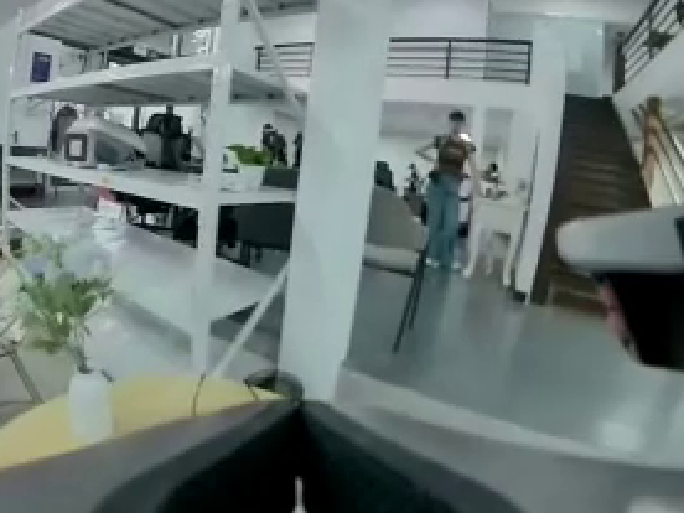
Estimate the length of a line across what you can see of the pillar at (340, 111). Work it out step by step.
Real size ≈ 28.7 cm
Edges: (309, 108), (380, 116)
Size in the image = sqrt((380 - 309)^2 + (116 - 108)^2) = 71 px
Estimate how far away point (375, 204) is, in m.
1.685
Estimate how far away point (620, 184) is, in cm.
360.5
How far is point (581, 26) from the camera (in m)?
5.763
